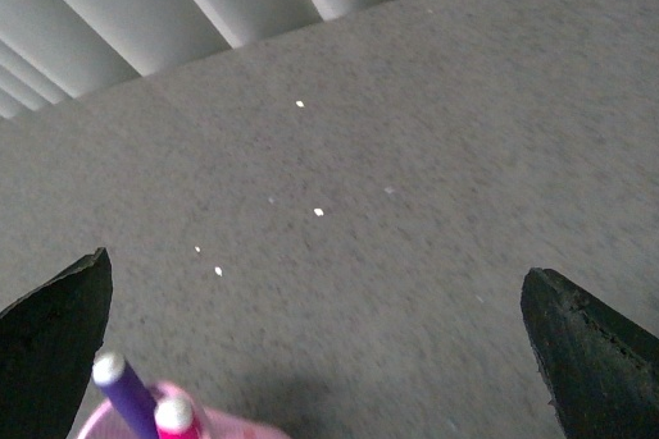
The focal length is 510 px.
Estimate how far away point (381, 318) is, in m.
0.297
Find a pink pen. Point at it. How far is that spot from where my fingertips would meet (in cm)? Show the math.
Where the fingertips would meet: pixel (317, 278), depth ≈ 10.0 cm
Pink pen: pixel (176, 420), depth ≈ 19.7 cm
Ahead = object depth − fingertip depth = 19.7 − 10.0 = 9.7 cm
Right of the fingertips ≈ -4.7 cm
Down from the fingertips ≈ 7.7 cm
Straight-line distance = √(ahead² + right² + down²) = √(9.7² + (-4.7)² + 7.7²) = 13.2 cm
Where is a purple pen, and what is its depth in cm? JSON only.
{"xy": [116, 378], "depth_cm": 21.7}
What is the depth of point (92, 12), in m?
0.543
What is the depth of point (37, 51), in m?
0.618
